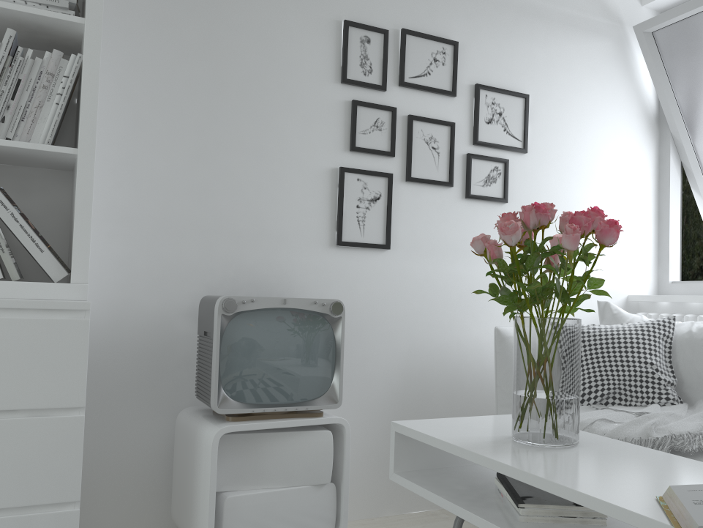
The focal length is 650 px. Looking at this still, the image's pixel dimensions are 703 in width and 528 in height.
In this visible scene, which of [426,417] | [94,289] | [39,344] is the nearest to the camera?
[39,344]

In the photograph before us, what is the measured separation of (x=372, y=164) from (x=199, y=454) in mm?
1289

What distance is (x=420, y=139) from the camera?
268cm

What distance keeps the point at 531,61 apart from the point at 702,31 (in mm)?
777

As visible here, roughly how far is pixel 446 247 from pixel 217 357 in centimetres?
120

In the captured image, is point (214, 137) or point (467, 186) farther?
point (467, 186)

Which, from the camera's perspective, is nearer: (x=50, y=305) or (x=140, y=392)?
(x=50, y=305)

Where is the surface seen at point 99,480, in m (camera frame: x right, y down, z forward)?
(-0.82, 0.71, 2.11)

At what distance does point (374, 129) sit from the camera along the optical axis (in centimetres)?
259

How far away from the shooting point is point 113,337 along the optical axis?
7.05 feet

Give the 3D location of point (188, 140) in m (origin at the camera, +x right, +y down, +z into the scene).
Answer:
(-0.57, -0.43, 2.28)

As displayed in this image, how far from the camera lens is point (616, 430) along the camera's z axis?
2.01 meters

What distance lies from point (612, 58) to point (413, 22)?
1139mm

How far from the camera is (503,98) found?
2.88 m

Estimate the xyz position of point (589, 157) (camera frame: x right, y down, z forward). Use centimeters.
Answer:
(114, -51, 311)

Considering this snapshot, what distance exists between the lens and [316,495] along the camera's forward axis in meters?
2.03

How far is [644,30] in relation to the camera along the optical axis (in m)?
3.13

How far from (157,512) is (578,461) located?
1.45 metres

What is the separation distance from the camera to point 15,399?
1.63 meters

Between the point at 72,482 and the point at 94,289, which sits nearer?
the point at 72,482

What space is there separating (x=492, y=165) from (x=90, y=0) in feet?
5.61

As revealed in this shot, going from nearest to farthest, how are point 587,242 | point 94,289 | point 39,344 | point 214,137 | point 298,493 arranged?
point 39,344 → point 298,493 → point 94,289 → point 214,137 → point 587,242

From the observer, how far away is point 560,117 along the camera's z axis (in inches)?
119
